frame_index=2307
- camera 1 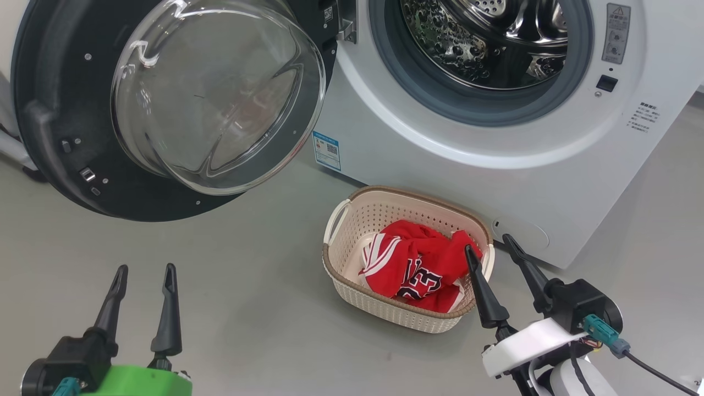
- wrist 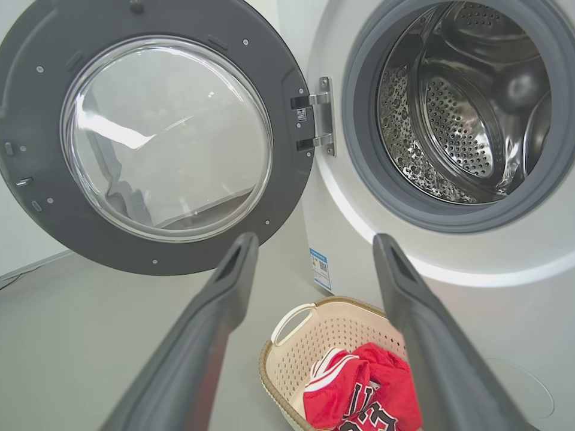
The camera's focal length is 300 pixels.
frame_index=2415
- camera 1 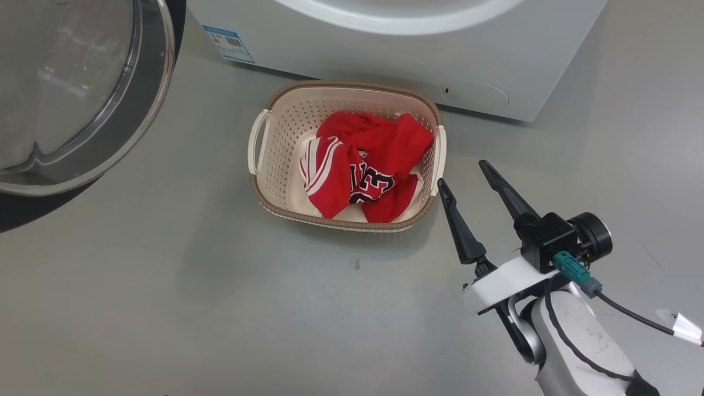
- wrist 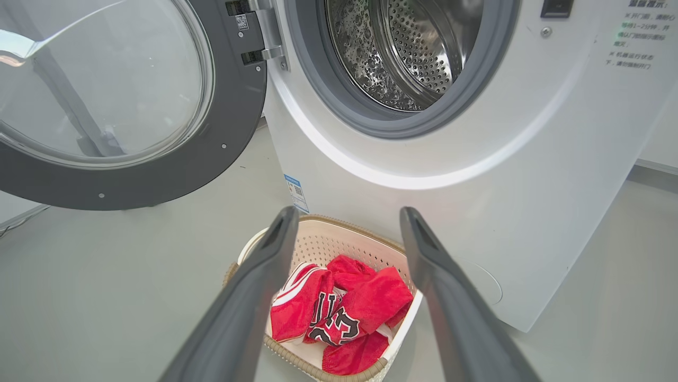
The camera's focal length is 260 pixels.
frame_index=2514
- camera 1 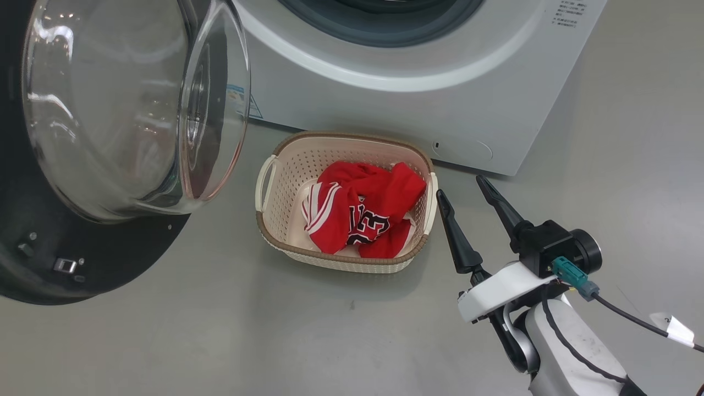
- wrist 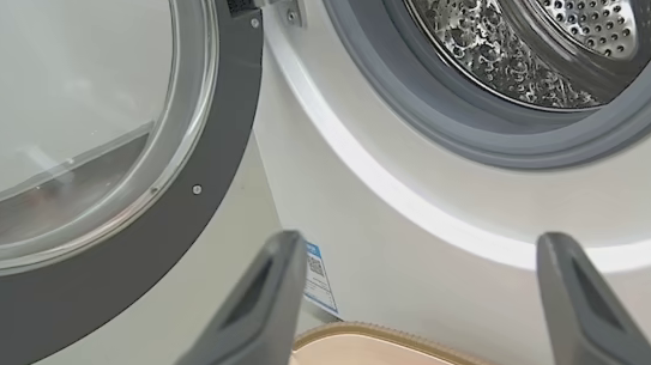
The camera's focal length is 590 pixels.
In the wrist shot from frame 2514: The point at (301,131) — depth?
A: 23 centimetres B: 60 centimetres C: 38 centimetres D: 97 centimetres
B
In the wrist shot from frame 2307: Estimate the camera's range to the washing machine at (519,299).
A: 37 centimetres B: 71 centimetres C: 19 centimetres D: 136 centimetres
A
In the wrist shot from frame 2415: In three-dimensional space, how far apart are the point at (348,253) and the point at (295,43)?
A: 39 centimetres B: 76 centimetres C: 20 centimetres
A
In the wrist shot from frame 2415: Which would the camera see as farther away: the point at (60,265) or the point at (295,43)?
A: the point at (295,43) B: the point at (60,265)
B
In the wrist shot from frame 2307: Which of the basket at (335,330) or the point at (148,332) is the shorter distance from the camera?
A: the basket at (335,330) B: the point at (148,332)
A
